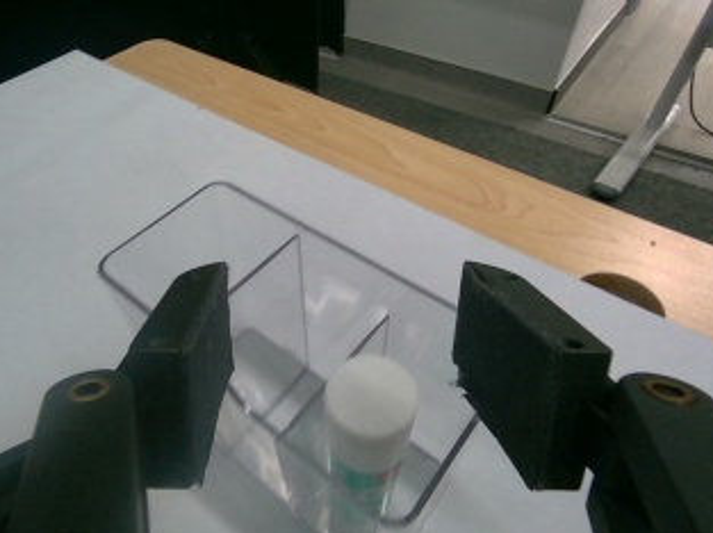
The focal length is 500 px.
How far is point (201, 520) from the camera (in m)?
0.21
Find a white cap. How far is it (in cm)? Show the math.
Position in the image: (372, 390)
Edge pixels: (372, 356), (372, 470)
Apparent span = 470 - 356 = 114 px
Real span ≈ 3.1 cm
Depth = focal length * real span / apparent span = 500 * 3.1 / 114 = 13.6 cm
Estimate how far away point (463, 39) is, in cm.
161.0
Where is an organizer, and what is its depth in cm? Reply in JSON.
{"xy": [322, 308], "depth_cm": 20.7}
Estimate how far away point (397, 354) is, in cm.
18.8
